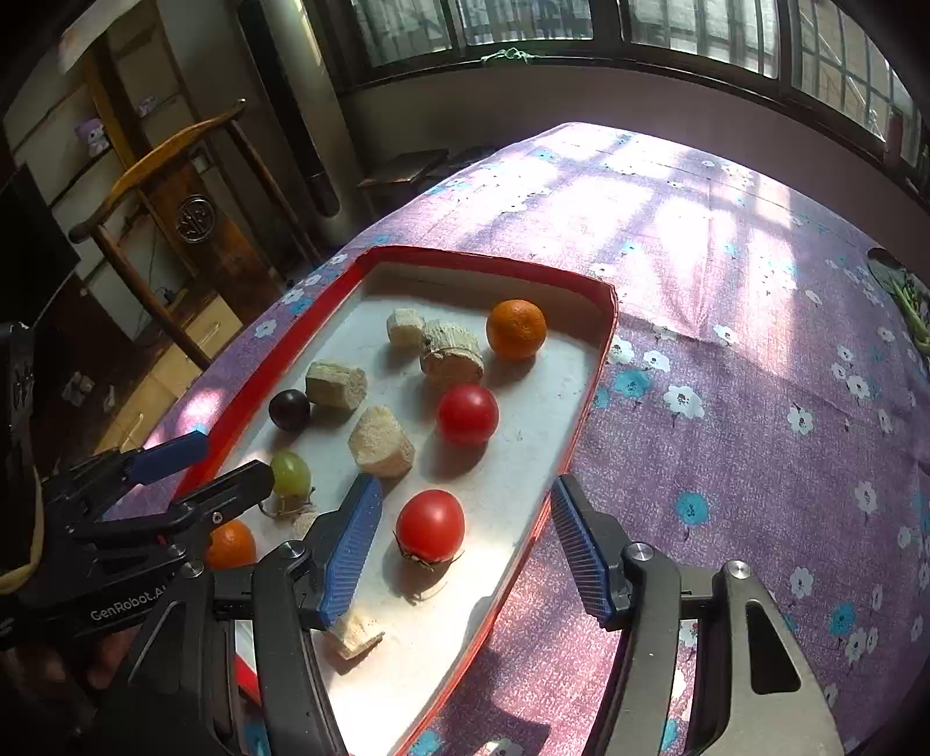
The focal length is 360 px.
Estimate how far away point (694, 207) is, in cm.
29.6
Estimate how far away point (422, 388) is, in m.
0.220
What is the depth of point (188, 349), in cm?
58.7
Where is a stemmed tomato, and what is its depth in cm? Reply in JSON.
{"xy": [430, 527], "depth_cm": 14.3}
